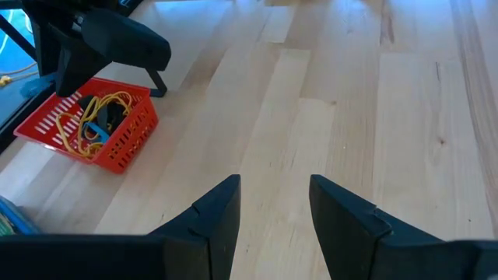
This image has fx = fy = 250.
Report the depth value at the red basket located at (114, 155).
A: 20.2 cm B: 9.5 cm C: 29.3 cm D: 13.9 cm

C

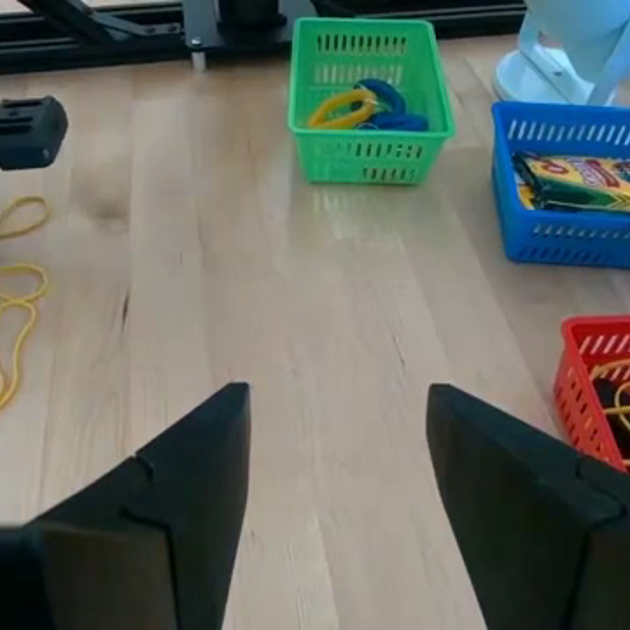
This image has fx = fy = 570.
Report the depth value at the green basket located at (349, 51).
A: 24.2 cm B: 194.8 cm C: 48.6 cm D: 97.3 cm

C

